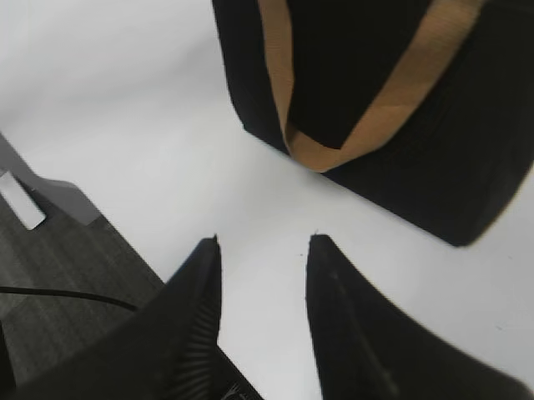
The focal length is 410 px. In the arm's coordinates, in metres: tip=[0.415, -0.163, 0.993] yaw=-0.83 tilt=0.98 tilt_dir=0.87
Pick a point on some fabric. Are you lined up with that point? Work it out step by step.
Fabric: pixel (455, 164)
Going straight down, the gripper lands at: (315, 366)
Gap right in the image: about 0.104 m
Gap up in the image: about 0.104 m
Image right, in the arm's axes = (cos(yaw), sin(yaw)) = (cos(-0.83), sin(-0.83)) = (0.675, -0.738)
Image up, in the arm's axes = (-sin(yaw), cos(yaw)) = (0.738, 0.675)
Move = gap right * image right + gap up * image up = 0.104 * (0.675, -0.738) + 0.104 * (0.738, 0.675) = (0.147, -0.007) m
New position = tip + move = (0.415, -0.163) + (0.147, -0.007) = (0.562, -0.170) m
Length of the move = sqrt(0.147^2 + (-0.007)^2) = 0.147 m
Lined up (within 0.02 m)? 0.147 >= 0.02, so no
